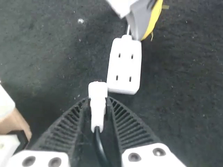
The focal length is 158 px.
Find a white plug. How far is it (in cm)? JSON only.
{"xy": [98, 93], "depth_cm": 12.4}
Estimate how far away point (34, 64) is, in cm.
16.5
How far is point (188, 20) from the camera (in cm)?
17.4
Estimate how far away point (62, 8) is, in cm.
17.7
